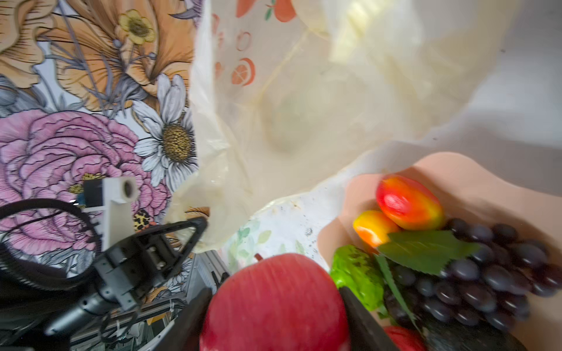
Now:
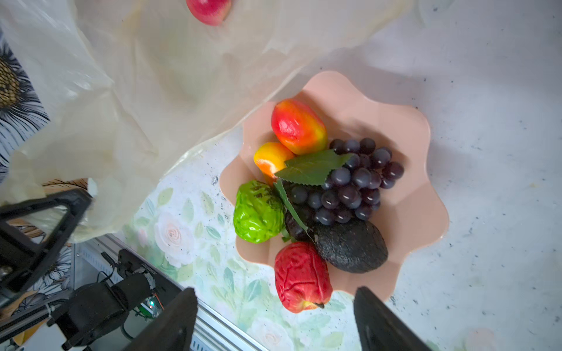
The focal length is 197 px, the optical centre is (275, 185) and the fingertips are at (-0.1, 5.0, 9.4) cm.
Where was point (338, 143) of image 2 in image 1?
[459, 223]
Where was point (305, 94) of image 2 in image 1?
[416, 170]
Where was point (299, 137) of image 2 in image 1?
[407, 213]
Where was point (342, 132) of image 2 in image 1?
[465, 211]
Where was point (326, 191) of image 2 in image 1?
[442, 280]
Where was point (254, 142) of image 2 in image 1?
[355, 208]
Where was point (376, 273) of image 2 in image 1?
out of view
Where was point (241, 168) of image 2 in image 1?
[339, 229]
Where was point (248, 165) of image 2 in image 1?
[345, 228]
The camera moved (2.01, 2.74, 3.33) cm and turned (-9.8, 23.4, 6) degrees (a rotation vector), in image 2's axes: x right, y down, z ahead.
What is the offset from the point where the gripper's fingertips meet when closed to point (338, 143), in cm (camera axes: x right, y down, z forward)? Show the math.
Match in image 1: (459, 223)
Lens distortion: small, but non-square pixels can throw off triangulation
Depth by eye: about 22.9 cm
Right of the camera: about 7.4 cm
Down from the camera: about -4.6 cm
From the fingertips = (right, down, depth) - fingertips = (7.4, -4.6, 22.9) - (-0.1, 5.0, 9.4) = (7.5, -9.6, 13.5) cm
If I closed now, would that point be between the fingertips? no
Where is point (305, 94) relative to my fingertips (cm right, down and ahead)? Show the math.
Match in image 1: (416, 170)
Lens distortion: small, but non-square pixels can throw off triangulation
Depth by eye: about 22.3 cm
Right of the camera: about 3.4 cm
Down from the camera: about -9.7 cm
From the fingertips = (right, down, depth) - fingertips = (3.4, -9.7, 22.3) - (-0.1, 5.0, 9.4) = (3.5, -14.7, 12.9) cm
If I closed now, would that point be between the fingertips? no
